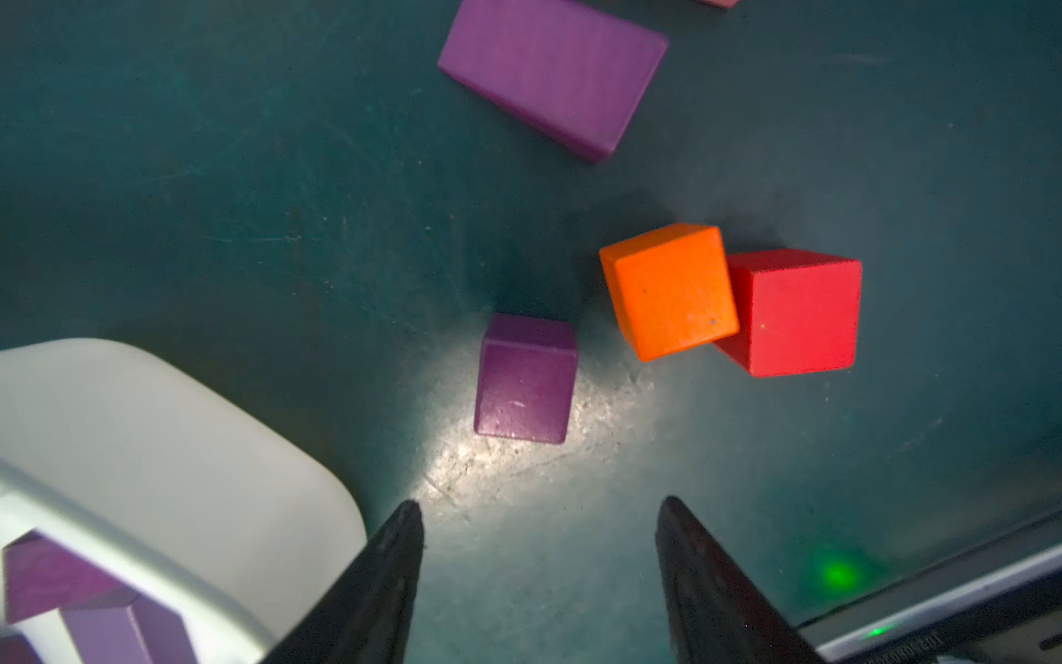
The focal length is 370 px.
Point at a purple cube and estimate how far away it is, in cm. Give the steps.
Location: (526, 380)
Opposite edges: (479, 372), (574, 384)
Apparent span = √((574 − 479)² + (384 − 372)²) = 96 px
True span ≈ 2.8 cm
Depth = focal length × true span ÷ apparent span = 370 × 2.8 ÷ 96 = 10.8 cm
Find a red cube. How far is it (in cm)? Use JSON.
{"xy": [795, 311], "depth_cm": 10.4}
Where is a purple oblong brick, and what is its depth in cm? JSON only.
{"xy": [551, 76], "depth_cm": 10.4}
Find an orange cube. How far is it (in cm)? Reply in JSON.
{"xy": [670, 291], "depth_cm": 10.4}
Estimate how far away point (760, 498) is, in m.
0.151
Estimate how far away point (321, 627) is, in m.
0.064
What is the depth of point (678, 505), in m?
0.091
